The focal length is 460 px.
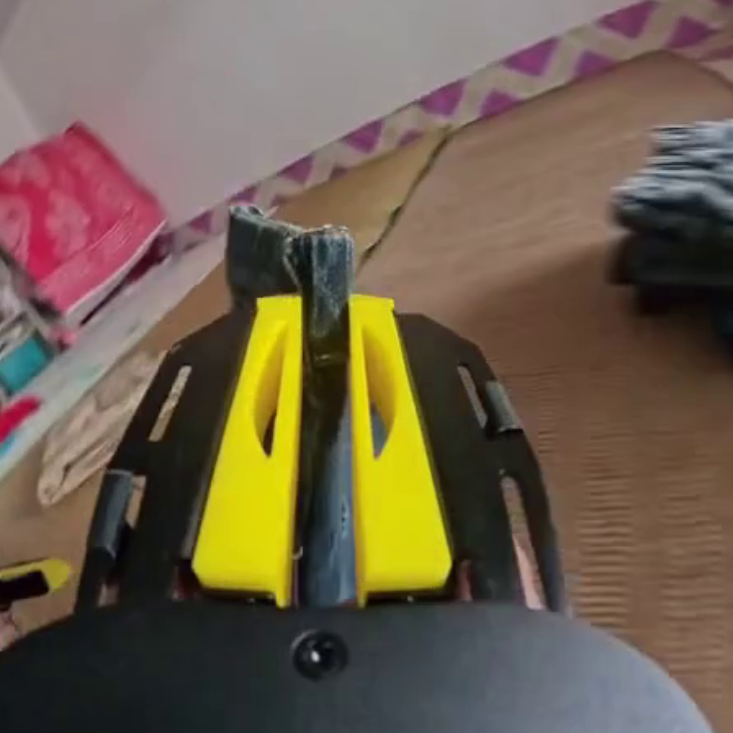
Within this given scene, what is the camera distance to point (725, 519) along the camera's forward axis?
261mm

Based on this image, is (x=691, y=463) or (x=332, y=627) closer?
(x=332, y=627)

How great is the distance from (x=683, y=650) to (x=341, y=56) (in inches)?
83.87

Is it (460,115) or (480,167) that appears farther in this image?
(460,115)

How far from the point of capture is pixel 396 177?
4.989ft

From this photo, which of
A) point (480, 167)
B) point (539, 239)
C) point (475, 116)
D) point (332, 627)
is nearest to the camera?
point (332, 627)

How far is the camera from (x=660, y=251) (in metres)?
0.38

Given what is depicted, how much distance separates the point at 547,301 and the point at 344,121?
1.73 m

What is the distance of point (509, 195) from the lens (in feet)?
3.06

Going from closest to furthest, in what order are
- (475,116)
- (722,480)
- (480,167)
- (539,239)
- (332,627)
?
1. (332,627)
2. (722,480)
3. (539,239)
4. (480,167)
5. (475,116)

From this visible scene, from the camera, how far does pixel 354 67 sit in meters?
1.73

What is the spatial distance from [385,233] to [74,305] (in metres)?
2.05

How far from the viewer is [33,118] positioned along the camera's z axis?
2.40 meters

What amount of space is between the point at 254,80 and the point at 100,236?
4.329 ft

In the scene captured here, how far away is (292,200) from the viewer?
2177mm

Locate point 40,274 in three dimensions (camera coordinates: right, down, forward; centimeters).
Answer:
(-181.0, -46.2, 215.7)

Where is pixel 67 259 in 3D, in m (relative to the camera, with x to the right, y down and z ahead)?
(-1.705, -0.567, 2.269)

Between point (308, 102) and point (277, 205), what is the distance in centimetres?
57.1

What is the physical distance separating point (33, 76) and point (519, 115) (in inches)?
118.40

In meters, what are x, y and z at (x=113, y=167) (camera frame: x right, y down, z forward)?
(-1.599, -1.216, 2.483)

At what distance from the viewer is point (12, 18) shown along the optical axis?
187.4cm

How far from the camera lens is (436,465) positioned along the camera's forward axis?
0.08m

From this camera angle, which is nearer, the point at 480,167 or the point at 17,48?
the point at 480,167
